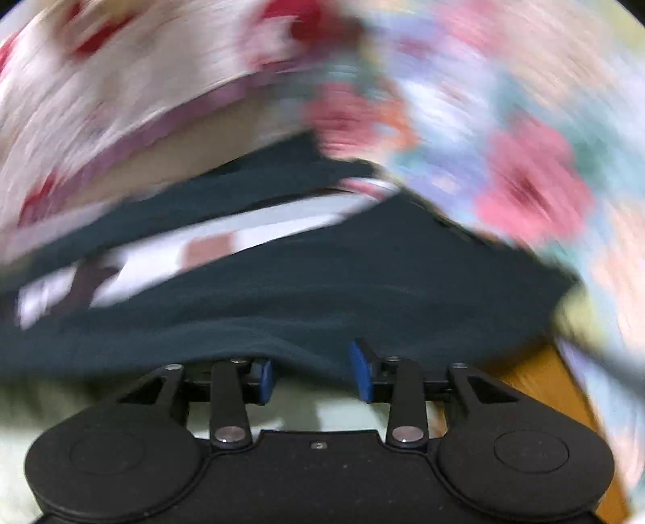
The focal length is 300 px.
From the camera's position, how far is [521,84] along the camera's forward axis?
214 mm

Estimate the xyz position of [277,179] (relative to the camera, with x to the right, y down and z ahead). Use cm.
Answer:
(-6.9, -15.7, 46.9)

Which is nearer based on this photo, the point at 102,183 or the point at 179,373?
the point at 179,373

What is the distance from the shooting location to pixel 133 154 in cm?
50.7

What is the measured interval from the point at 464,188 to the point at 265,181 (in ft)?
0.996

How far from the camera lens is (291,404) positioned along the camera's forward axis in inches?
6.61

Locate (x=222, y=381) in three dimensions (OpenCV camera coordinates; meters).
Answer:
(-0.028, 0.031, 0.079)

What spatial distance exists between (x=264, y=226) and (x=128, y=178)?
1.412ft

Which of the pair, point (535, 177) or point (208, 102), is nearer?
point (535, 177)

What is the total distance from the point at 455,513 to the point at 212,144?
0.653m

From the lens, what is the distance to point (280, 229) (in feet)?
1.095

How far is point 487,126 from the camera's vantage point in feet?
0.950

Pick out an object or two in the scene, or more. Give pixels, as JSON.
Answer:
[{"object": "jeans", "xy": [306, 290]}]

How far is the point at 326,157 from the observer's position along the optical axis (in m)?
0.552

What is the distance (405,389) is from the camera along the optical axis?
76 mm

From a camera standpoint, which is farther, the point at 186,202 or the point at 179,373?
the point at 186,202

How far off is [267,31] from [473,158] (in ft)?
1.447

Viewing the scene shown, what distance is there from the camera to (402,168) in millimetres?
454
